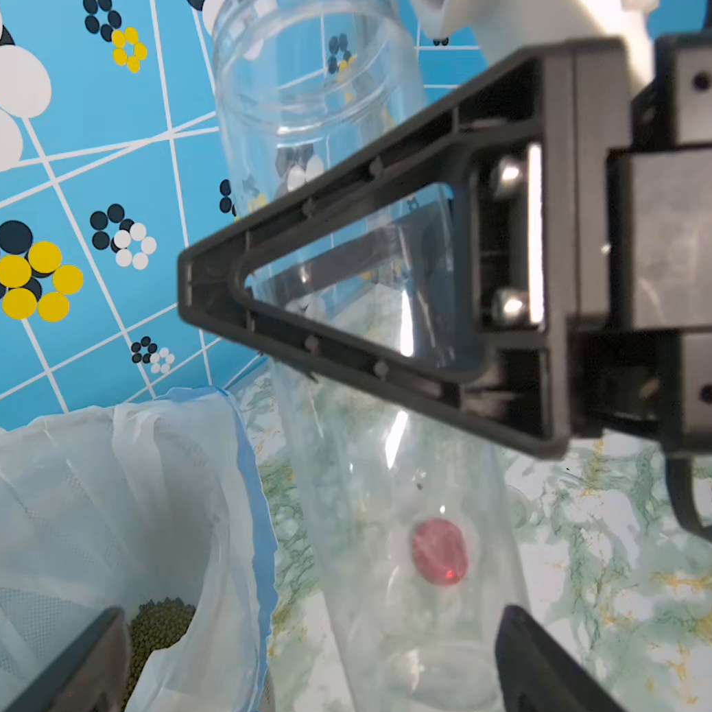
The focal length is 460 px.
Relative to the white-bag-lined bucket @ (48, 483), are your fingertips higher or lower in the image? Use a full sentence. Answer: In the image, the fingertips appear lower than the white-bag-lined bucket @ (48, 483).
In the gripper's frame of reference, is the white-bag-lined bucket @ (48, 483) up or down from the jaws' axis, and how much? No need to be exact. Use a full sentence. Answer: In the end effector's frame, the vertical correction needed to align with the white-bag-lined bucket @ (48, 483) is 14 centimetres down.
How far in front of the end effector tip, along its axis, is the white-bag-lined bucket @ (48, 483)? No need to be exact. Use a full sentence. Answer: The white-bag-lined bucket lies ahead of the gripper tips, along the gripper axis, by 22 centimetres.
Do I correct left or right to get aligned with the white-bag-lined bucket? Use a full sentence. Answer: Relative to the gripper, the white-bag-lined bucket is on the left.
